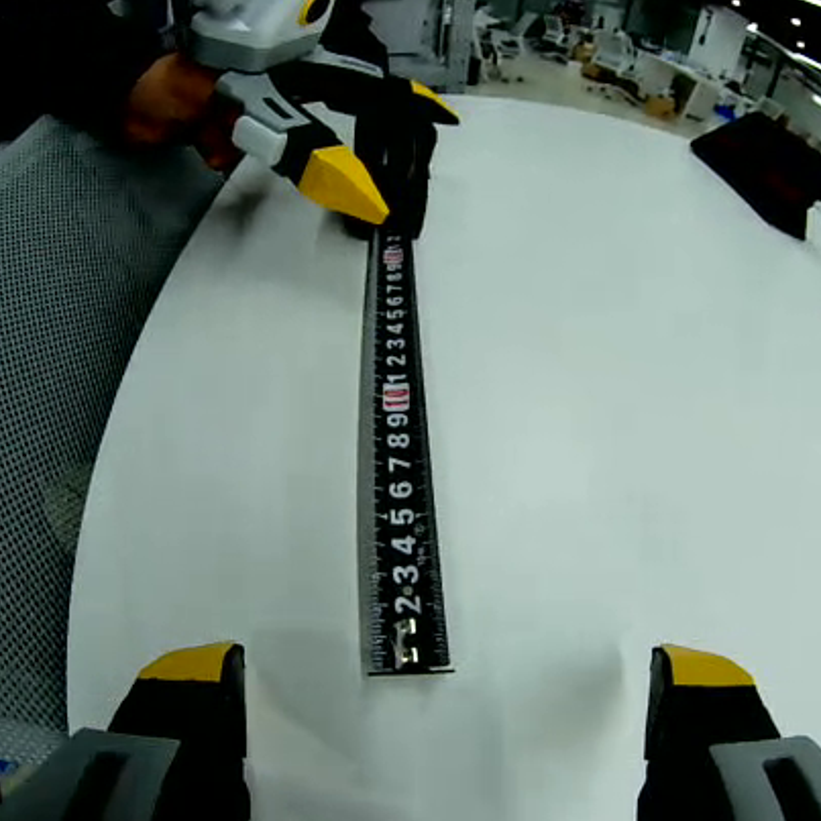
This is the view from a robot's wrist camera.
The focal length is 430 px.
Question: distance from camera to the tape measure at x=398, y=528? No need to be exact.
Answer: Along the camera's viewing axis, the tape measure at x=398, y=528 is 14 cm out.

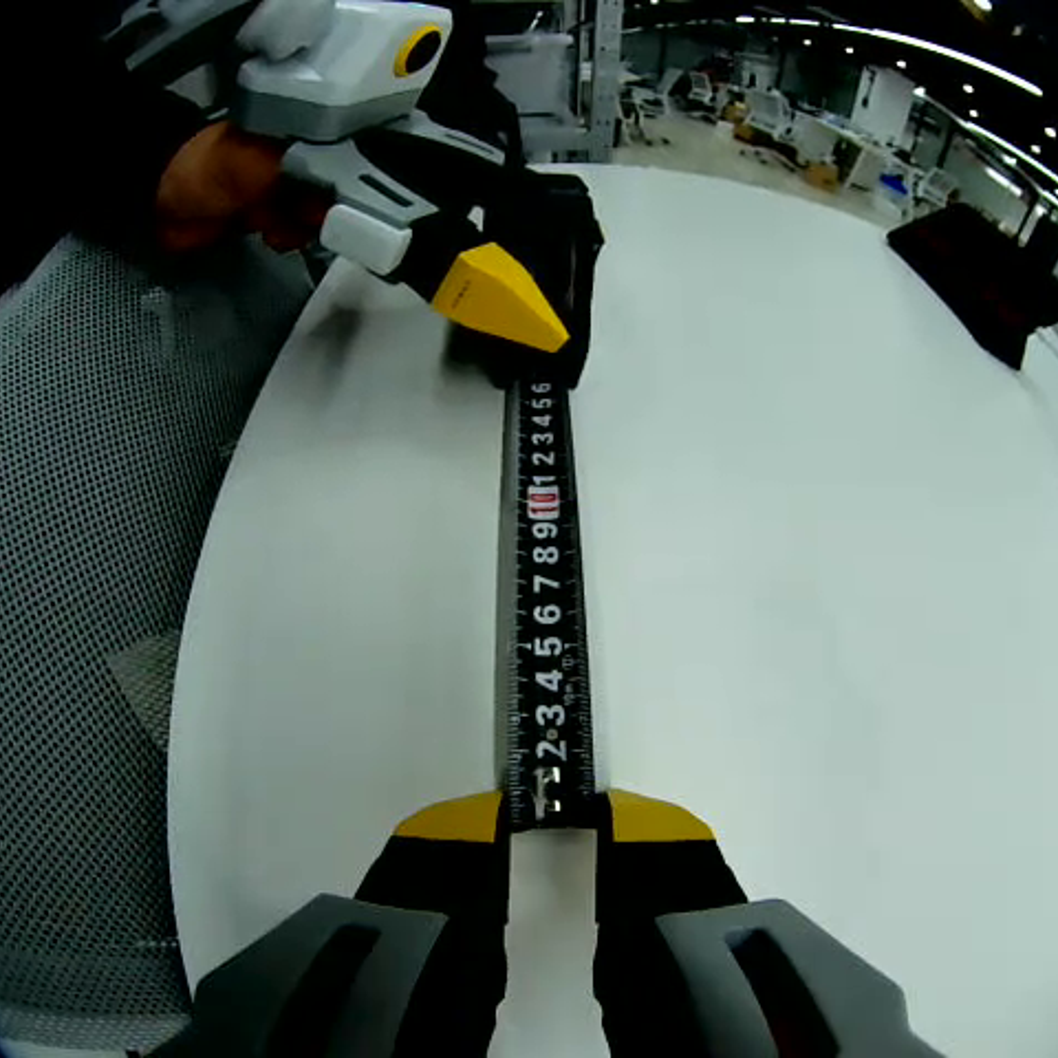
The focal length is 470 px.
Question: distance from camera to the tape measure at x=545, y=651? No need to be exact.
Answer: Along the camera's viewing axis, the tape measure at x=545, y=651 is 12 cm out.

